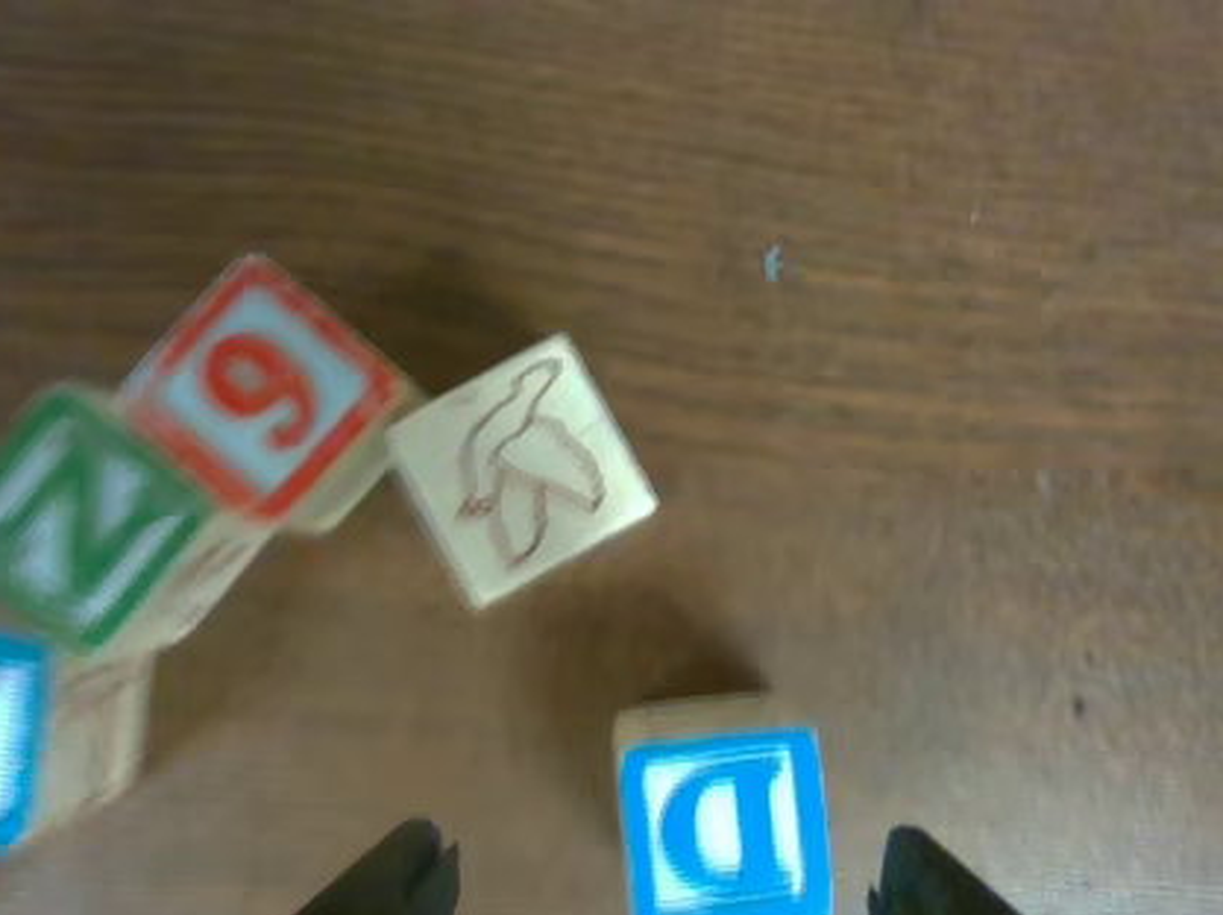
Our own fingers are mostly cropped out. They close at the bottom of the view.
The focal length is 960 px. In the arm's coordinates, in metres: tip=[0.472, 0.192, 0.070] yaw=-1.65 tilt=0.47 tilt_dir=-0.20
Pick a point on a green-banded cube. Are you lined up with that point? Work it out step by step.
Green-banded cube: pixel (74, 523)
Going straight down, the gripper lands at: (637, 770)
Offset right in the image ≈ -0.083 m
Offset up in the image ≈ 0.036 m
Image right, in the arm's axes = (cos(yaw), sin(yaw)) = (cos(-1.65), sin(-1.65)) = (-0.079, -0.997)
Image up, in the arm's axes = (-sin(yaw), cos(yaw)) = (0.997, -0.079)
Move = offset right · image right + offset up · image up = -0.083 · (-0.079, -0.997) + 0.036 · (0.997, -0.079) = (0.042, 0.080) m
Target = tip + move = (0.472, 0.192) + (0.042, 0.080) = (0.514, 0.272) m
Length of the move = √(0.042² + 0.080²) = 0.090 m
Lined up (within 0.02 m)? 0.090 ≥ 0.02, so no
